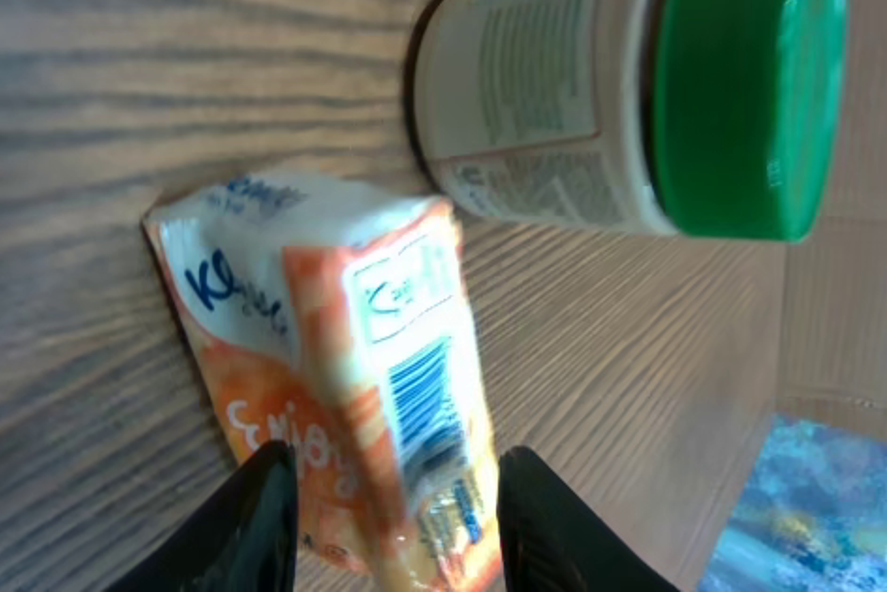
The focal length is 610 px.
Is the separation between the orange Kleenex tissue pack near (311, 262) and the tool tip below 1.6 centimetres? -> No
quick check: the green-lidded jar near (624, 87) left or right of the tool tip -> Right
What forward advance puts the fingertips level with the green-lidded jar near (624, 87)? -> 4.8 centimetres
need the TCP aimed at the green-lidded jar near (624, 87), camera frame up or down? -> Up
